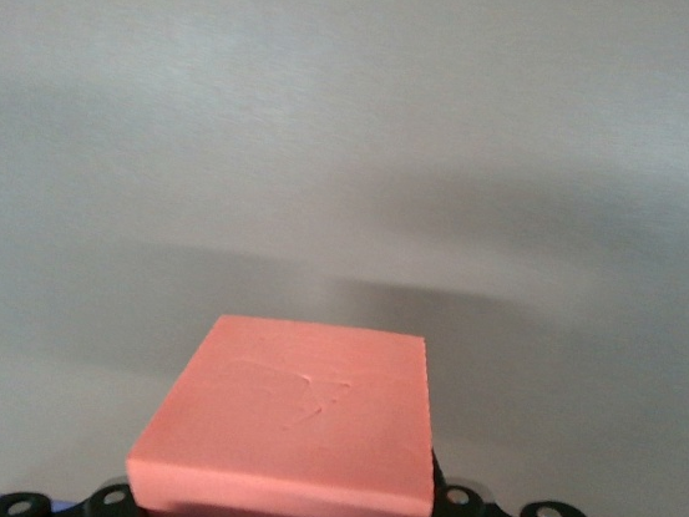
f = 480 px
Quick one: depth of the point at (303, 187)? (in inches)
9.2 in

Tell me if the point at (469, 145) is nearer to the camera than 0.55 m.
yep

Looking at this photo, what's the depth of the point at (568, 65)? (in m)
0.209 m

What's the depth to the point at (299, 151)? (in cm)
22.9 cm

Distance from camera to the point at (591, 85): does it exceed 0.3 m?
nope

